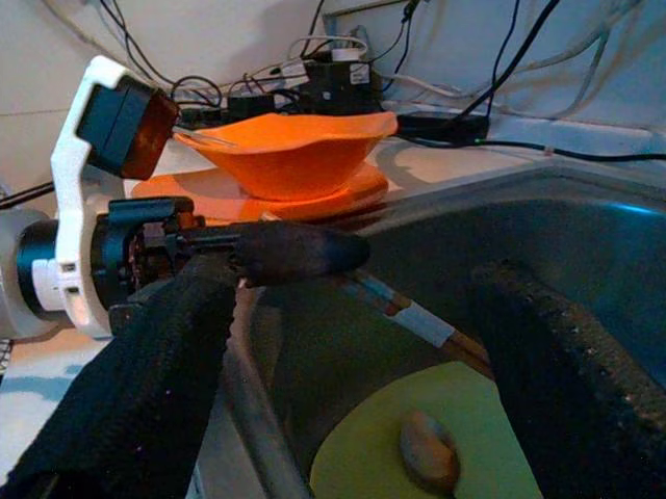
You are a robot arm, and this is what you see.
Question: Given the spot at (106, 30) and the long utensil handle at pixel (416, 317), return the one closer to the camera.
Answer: The long utensil handle at pixel (416, 317)

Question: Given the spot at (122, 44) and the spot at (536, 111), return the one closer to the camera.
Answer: The spot at (536, 111)

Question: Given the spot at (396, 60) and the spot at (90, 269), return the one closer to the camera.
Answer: The spot at (90, 269)

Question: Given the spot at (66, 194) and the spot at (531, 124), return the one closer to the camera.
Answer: The spot at (66, 194)

